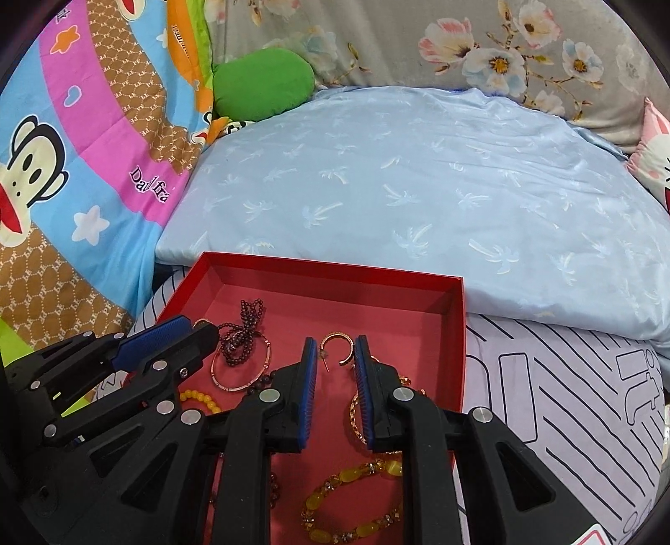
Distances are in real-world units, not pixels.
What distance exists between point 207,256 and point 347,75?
0.814 meters

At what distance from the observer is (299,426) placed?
6.8cm

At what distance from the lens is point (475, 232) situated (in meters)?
0.220

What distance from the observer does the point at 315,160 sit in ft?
1.174

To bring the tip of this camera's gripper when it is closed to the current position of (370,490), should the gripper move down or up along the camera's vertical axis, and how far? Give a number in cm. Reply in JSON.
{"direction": "down", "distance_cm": 9.8}

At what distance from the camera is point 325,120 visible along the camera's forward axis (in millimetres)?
507

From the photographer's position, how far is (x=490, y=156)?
32.4cm

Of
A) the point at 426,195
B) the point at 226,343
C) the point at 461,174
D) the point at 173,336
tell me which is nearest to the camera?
the point at 173,336

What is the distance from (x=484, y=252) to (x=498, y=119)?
0.551 m

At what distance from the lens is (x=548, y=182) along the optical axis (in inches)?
10.61

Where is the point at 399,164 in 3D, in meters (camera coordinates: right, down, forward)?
(0.085, -0.159, 0.319)

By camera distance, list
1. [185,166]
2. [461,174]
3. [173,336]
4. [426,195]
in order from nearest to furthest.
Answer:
1. [173,336]
2. [426,195]
3. [461,174]
4. [185,166]

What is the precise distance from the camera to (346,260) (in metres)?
0.221

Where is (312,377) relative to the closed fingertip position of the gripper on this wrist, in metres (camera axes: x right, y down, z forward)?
(-0.010, -0.001, -0.036)

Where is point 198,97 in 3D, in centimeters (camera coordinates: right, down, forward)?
(-36.1, -48.6, 48.0)

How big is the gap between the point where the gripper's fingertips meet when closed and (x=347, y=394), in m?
0.066

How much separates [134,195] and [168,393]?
41.1 cm

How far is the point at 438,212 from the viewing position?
0.802ft

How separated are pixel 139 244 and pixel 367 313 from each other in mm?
328

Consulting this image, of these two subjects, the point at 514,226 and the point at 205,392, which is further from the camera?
the point at 514,226

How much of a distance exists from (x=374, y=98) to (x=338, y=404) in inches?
30.29

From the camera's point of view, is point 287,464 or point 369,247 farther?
point 369,247

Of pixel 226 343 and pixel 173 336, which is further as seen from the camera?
pixel 226 343

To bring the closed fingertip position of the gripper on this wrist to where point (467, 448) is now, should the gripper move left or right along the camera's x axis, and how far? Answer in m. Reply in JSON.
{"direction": "right", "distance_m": 0.038}

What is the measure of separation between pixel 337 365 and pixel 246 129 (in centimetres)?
67.6

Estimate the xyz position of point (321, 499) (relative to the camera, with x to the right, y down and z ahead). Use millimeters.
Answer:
(-10, 141, 125)

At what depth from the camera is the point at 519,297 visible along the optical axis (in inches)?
6.68
